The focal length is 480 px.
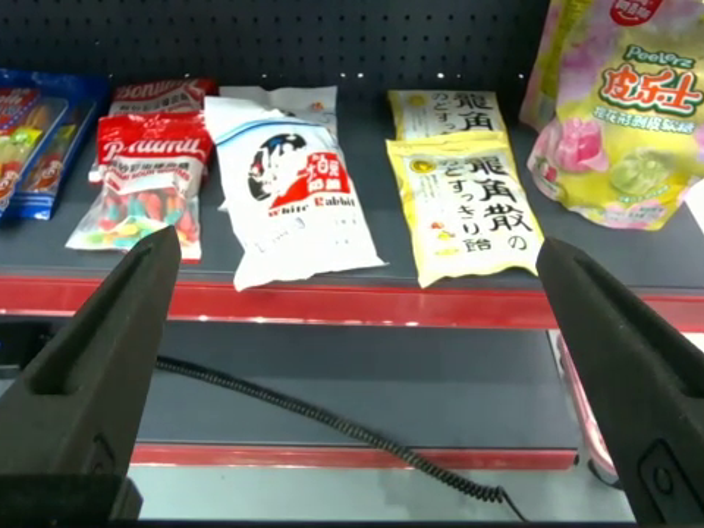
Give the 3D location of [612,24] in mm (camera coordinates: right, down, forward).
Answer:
(198, -182, 381)

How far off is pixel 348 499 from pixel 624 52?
630mm

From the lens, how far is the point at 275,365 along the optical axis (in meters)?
0.690

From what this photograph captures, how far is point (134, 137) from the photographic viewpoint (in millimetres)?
446

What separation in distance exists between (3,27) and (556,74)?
55.0 centimetres

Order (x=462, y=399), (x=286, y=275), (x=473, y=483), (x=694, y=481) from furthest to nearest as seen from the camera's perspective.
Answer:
1. (x=462, y=399)
2. (x=473, y=483)
3. (x=286, y=275)
4. (x=694, y=481)

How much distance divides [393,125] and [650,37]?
0.743ft

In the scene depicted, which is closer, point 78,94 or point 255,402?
point 78,94

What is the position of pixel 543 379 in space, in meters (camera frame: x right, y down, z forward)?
(0.269, 0.163, 0.694)

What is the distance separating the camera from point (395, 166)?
0.461 metres

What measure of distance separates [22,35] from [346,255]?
420mm

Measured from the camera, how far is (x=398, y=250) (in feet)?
1.348

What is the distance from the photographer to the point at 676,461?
3.24 inches

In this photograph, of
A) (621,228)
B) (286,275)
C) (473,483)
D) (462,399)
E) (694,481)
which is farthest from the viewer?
(462,399)

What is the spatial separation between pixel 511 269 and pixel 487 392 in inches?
13.08

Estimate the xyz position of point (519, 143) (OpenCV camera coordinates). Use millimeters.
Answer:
(173, -124, 512)

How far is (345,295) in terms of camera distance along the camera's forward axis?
0.390m

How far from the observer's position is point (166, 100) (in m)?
0.494

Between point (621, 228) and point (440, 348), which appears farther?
point (440, 348)

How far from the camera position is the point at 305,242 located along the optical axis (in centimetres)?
37.5

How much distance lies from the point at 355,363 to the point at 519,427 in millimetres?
234

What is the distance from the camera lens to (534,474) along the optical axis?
69.7 centimetres

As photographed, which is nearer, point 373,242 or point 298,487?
point 373,242
